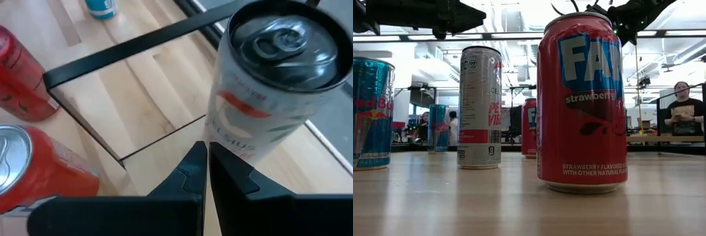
sideways + vertical offset from gripper axis to the silver canned beverage seen at (x=278, y=85)
[a] right 2.9cm / down 3.5cm [b] left 2.9cm / down 3.5cm [c] left 2.9cm / up 3.5cm [d] right 2.9cm / up 3.5cm
=> d
